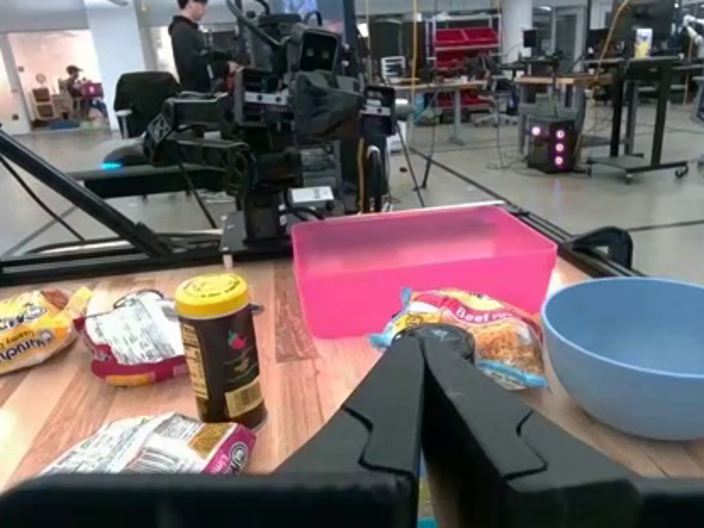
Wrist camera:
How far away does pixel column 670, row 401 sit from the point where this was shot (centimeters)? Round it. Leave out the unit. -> 31
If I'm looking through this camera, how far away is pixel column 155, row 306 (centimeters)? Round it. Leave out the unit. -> 52
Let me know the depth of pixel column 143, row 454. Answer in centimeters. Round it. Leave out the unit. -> 32
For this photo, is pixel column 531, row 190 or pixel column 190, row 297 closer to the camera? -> pixel column 190, row 297
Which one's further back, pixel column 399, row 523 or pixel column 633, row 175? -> pixel column 633, row 175
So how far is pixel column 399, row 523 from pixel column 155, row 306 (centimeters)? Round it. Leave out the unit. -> 52
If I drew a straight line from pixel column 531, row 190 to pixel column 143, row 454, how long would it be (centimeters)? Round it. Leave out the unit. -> 457
